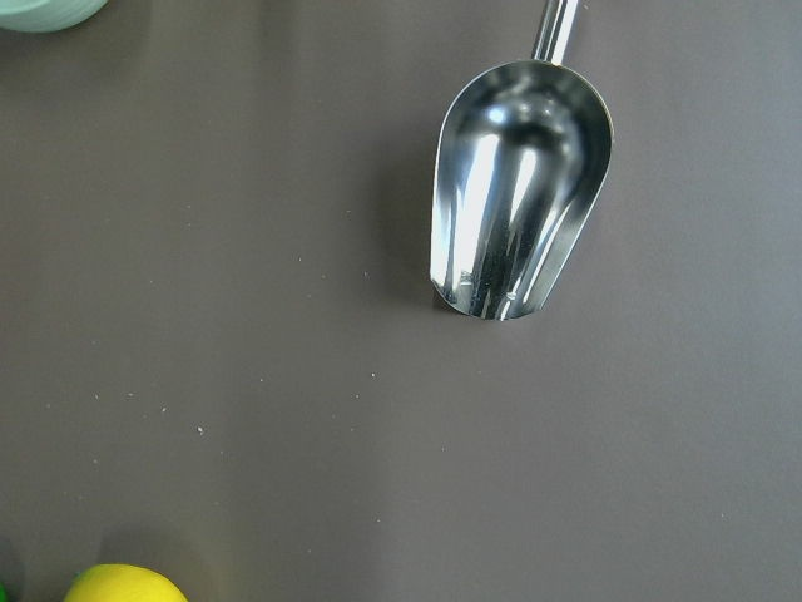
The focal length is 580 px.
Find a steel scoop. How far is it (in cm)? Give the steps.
Location: (524, 147)
Opposite edges: (438, 146), (607, 170)
Size in pixels = sqrt((607 - 438)^2 + (170 - 146)^2) = 171 px
Actual size ≈ 9.5 cm
Distance = focal length * actual size / size in pixels = 580 * 9.5 / 171 = 32.2 cm
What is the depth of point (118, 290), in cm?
37.5
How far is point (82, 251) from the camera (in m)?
0.380
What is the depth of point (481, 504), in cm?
34.1
